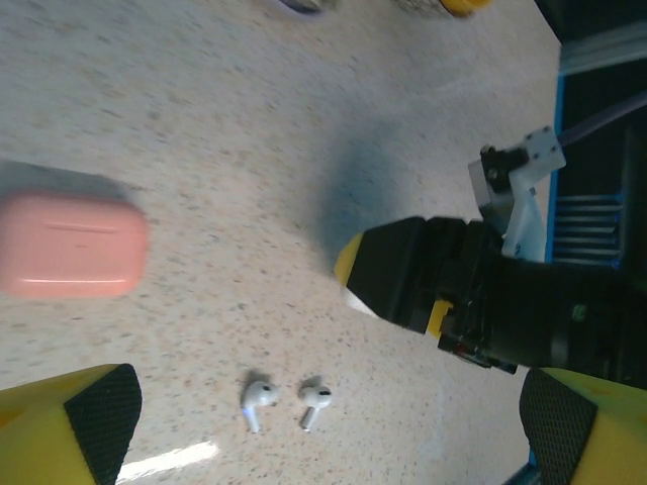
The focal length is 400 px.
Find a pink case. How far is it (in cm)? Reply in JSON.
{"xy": [66, 245], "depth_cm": 15.9}
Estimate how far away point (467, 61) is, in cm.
43.6
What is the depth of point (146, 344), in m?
0.203
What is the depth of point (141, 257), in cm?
18.3
